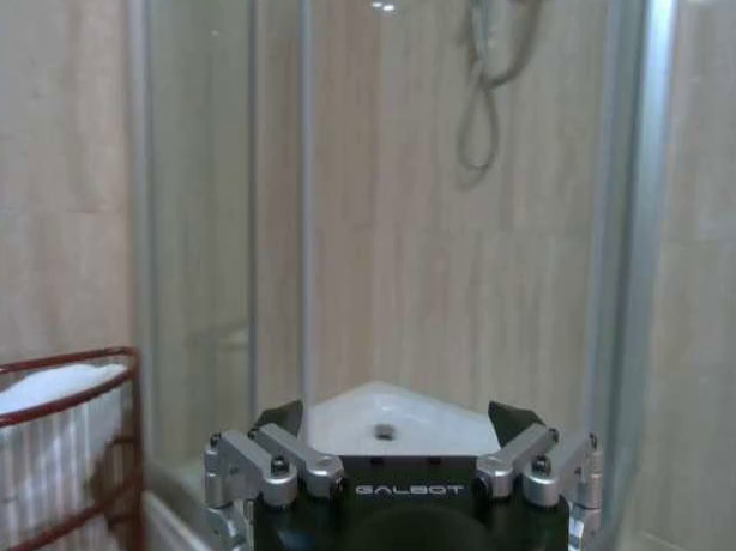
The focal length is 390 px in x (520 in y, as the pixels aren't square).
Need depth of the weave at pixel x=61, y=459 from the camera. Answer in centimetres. 58.3 cm.
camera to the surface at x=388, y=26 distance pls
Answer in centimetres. 143.4 cm.
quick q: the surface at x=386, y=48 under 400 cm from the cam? Yes.
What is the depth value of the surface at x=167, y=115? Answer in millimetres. 800 mm.
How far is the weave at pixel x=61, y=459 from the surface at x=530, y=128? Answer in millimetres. 1212 mm.
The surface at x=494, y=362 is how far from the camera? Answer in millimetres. 1228 mm.
